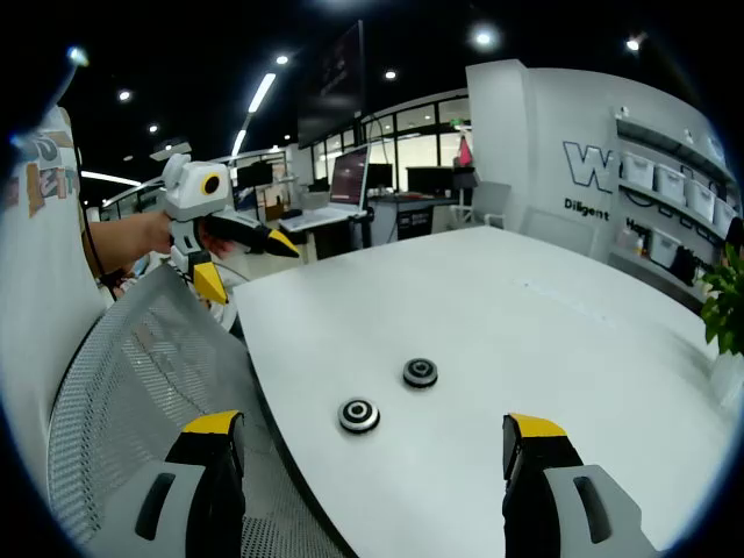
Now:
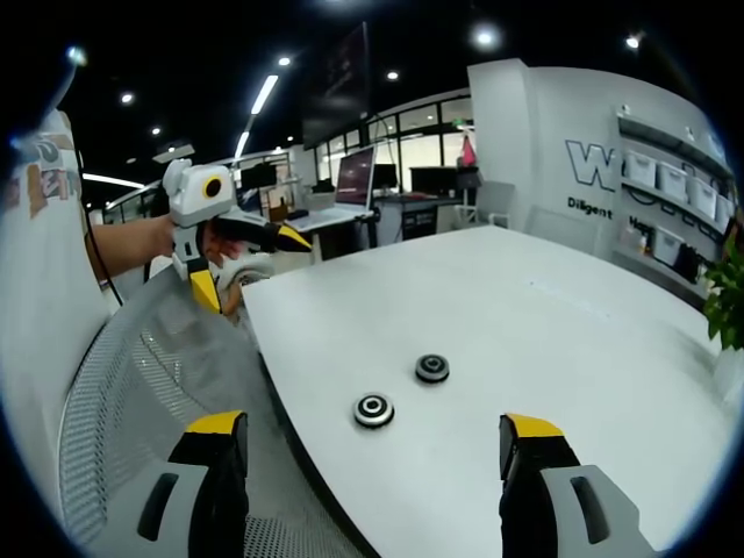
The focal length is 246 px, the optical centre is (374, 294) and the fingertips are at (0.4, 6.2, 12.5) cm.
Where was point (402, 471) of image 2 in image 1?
[388, 477]
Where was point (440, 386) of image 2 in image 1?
[427, 391]
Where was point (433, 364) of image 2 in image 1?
[420, 368]
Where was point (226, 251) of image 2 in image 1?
[215, 250]
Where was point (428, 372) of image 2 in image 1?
[416, 377]
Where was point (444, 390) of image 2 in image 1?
[432, 394]
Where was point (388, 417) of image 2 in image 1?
[373, 423]
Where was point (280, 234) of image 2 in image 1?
[270, 237]
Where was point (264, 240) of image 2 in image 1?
[254, 241]
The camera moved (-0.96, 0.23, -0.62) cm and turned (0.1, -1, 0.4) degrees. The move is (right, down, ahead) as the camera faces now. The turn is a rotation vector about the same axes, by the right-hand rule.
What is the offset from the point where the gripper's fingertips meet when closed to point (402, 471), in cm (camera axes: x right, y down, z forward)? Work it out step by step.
Same point in image 1: (388, 477)
Lens distortion: too large to triangulate
Estimated depth ≈ 18.6 cm
Right of the camera ≈ 2.6 cm
Down from the camera ≈ 16.5 cm
From the fingertips = (right, down, depth) - fingertips = (2.6, 16.5, 18.6) - (0.4, 6.2, 12.5) = (2.2, 10.3, 6.1) cm
If I closed now, would that point be between the fingertips? no
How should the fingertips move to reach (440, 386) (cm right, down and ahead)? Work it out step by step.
Same point in image 1: (427, 391)
Lens distortion: small
Without the rotation = (427, 391) rotated by (-0.1, 1, -0.4) degrees = (432, 391)
Disparity in x = 432 - 440 = -8 px, too small to triangulate
Estimated depth ≈ 28.1 cm
Right of the camera ≈ 8.0 cm
Down from the camera ≈ 11.3 cm
From the fingertips = (right, down, depth) - fingertips = (8.0, 11.3, 28.1) - (0.4, 6.2, 12.5) = (7.6, 5.1, 15.6) cm
If I closed now, would that point be between the fingertips? no
